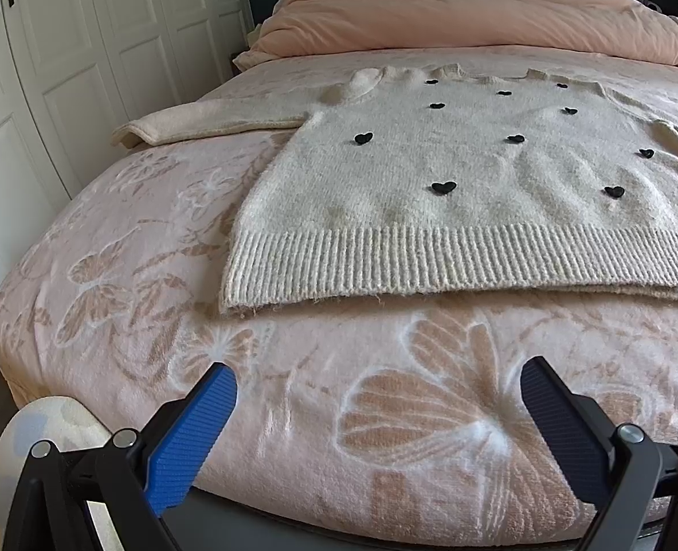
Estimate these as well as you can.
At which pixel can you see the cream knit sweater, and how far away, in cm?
(470,185), 26 cm
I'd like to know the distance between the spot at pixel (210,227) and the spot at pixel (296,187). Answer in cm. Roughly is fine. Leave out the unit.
9
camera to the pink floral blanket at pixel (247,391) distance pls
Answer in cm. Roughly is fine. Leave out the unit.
18
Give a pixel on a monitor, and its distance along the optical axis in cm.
Can't see any monitor
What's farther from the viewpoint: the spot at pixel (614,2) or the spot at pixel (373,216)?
spot at pixel (614,2)
